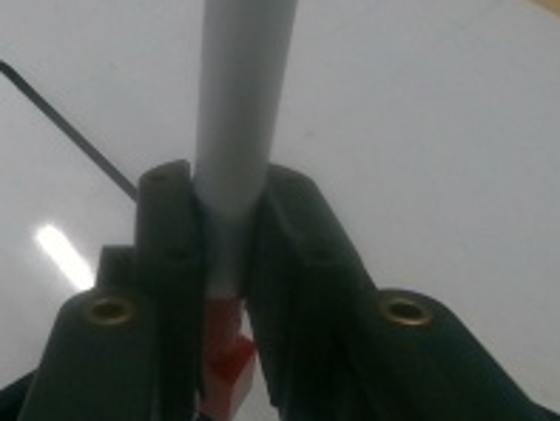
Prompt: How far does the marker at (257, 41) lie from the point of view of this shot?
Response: About 7.5cm

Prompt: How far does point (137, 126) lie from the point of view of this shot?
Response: About 18.8cm

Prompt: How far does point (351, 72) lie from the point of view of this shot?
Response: About 23.3cm

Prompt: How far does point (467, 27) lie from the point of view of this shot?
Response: About 27.2cm

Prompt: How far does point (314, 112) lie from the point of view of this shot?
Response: About 21.3cm

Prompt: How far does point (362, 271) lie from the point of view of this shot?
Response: About 8.1cm

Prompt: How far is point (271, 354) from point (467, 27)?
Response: About 22.3cm

